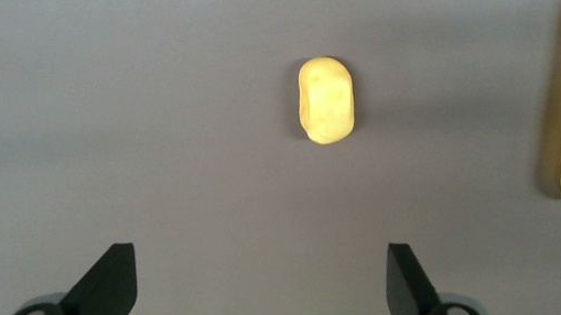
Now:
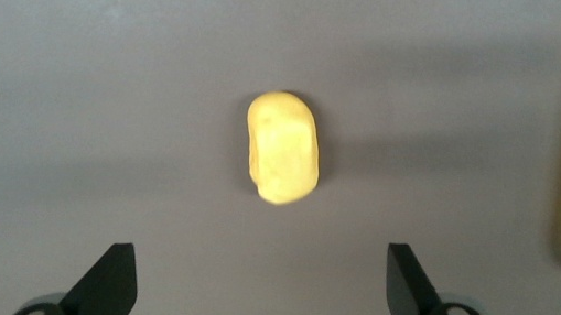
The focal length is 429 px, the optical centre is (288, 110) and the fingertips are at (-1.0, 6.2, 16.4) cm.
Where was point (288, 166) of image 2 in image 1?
[332, 114]
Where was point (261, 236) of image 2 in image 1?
[308, 171]
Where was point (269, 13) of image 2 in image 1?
out of view
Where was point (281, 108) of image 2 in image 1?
[327, 69]
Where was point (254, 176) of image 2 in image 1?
[304, 123]
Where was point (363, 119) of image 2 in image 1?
[388, 78]
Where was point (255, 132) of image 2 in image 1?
[306, 88]
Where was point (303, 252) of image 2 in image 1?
[341, 184]
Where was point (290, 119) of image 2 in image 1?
[334, 78]
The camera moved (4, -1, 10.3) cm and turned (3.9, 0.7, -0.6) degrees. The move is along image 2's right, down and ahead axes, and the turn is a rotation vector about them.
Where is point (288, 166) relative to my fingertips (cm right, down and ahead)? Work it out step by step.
Same point in image 1: (332, 114)
Lens distortion: small
Corrected for the turn = (332, 114) rotated by (-3.9, -0.7, 0.6) degrees = (327, 144)
Shift in x = 327 - 288 = 39 px
Pixels from centre = 327 - 288 = 39 px
Depth = (focal length * move right - pixels from centre * move ahead) / shift = (429 * 4 - 39 * 10.3) / 39 = (1716 - 401.7) / 39 = 1314.3 / 39 = 33.7 cm
Right of the camera = (x - centre x) * depth / focal length = (288 - 288) * 33.7 / 429 = 0.0 cm
Down from the camera = (y - centre y) * depth / focal length = (166 - 110) * 33.7 / 429 = 4.4 cm
Offset = (right, down, depth) - fingertips = (0.0, 4.4, 33.7) - (-1.0, 6.2, 16.4) = (1.0, -1.8, 17.3) cm
Between the fingers? no
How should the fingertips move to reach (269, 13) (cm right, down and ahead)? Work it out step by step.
Same point in image 1: out of view, so can't triangulate
Depth by eye ≈ 35.7 cm
Right of the camera = (x - centre x) * depth / focal length = (269 - 288) * 35.7 / 429 = -1.6 cm
Down from the camera = (y - centre y) * depth / focal length = (13 - 110) * 35.7 / 429 = -8.1 cm
Offset = (right, down, depth) - fingertips = (-1.6, -8.1, 35.7) - (-1.0, 6.2, 16.4) = (-0.6, -14.3, 19.3) cm
Between the fingers? no
